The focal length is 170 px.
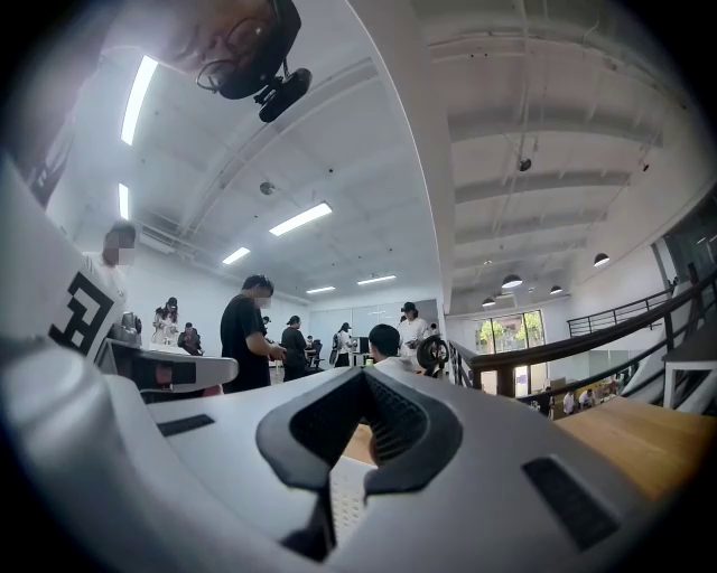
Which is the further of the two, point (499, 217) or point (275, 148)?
point (499, 217)

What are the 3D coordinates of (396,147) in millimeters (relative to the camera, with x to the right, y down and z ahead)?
(476, -2014, 2096)

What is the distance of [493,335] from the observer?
518.7cm

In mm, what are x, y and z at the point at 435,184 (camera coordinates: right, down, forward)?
(519, -718, 1078)

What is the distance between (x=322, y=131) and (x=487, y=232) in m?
4.65

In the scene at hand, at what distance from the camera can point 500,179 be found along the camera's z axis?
250.8 centimetres

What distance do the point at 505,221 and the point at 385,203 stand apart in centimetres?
330.7

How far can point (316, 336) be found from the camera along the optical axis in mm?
6248

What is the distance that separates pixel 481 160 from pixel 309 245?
4.43m

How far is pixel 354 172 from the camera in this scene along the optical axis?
2.54 meters

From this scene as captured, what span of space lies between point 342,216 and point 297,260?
2572mm

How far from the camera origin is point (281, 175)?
242.5 cm

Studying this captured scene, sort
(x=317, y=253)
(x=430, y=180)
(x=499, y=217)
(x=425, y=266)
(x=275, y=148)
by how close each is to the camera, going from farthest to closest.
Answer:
(x=425, y=266) > (x=317, y=253) > (x=499, y=217) > (x=275, y=148) > (x=430, y=180)

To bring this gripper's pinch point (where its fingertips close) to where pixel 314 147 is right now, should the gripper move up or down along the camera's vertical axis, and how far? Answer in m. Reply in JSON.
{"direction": "up", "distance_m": 2.033}

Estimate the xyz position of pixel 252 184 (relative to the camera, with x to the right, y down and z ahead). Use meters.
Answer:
(-2.027, -1.793, 2.494)

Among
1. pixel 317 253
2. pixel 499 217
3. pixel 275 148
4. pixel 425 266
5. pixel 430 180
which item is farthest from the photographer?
pixel 425 266

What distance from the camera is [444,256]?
2.17 m

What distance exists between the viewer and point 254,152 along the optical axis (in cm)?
180.7

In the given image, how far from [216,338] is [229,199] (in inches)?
154.73

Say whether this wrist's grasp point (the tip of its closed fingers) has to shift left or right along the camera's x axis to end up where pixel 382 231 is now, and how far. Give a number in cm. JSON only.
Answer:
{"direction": "right", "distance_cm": 47.0}

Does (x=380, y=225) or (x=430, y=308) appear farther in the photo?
(x=430, y=308)

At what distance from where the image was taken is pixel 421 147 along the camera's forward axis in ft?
2.68

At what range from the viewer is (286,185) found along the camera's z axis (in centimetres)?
264.6

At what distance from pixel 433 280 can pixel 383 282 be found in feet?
5.76

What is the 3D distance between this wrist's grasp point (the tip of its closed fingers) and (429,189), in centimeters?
136.9

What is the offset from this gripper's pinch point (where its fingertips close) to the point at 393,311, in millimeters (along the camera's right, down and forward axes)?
(1041, 968, 5641)
